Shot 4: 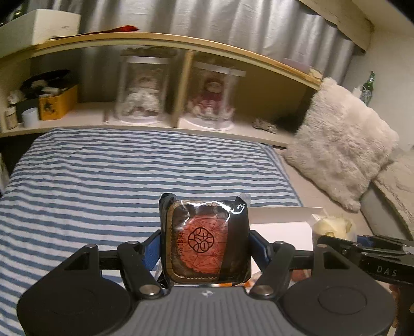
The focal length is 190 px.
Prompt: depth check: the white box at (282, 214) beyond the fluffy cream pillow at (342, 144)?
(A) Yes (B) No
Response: B

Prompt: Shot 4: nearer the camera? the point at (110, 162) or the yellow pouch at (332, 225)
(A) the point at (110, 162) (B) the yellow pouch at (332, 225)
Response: B

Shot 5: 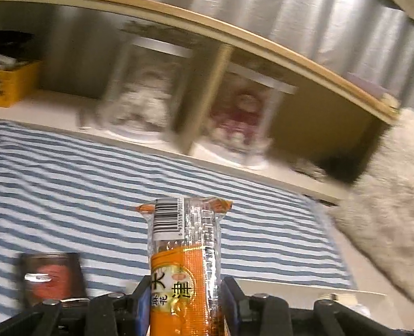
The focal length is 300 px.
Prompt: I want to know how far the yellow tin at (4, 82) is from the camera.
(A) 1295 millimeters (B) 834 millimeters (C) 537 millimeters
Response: C

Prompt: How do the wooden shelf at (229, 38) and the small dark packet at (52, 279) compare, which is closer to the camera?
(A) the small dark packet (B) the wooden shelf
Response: A

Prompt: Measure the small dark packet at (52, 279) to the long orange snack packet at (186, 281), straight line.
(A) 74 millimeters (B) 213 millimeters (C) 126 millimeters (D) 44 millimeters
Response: B

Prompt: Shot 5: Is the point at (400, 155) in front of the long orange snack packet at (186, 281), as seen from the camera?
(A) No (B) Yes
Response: A

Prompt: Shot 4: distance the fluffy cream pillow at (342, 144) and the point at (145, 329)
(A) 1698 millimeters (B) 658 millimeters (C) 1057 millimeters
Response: B

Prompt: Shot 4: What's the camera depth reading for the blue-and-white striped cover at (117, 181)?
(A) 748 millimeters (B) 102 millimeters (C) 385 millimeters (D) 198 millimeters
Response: C

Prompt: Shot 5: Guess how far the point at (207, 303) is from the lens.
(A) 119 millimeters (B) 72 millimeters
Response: A

